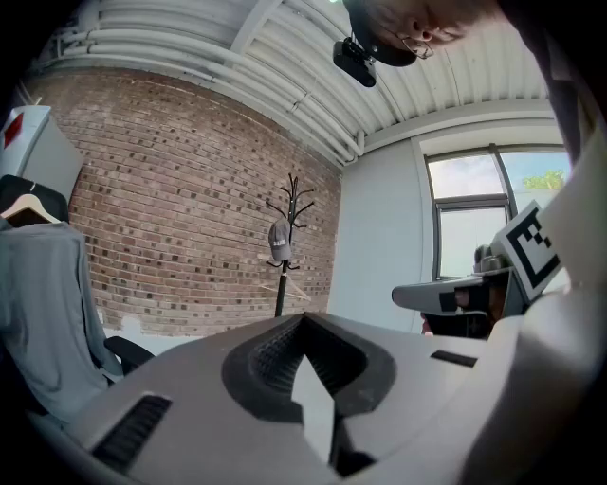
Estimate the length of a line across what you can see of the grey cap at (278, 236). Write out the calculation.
Actual size ~ 27.2 cm
Opposite edges: (278, 220), (280, 261)
Size in pixels = sqrt((280 - 278)**2 + (261 - 220)**2) = 41 px
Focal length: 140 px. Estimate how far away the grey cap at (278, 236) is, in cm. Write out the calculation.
Depth = focal length * actual size / size in pixels = 140 * 27.2 / 41 = 92.9 cm
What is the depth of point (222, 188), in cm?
104.3
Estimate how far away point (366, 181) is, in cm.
183.4
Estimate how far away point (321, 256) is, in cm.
180.0
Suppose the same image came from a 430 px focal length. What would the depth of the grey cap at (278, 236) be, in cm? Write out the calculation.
Depth = focal length * actual size / size in pixels = 430 * 27.2 / 41 = 285.3 cm
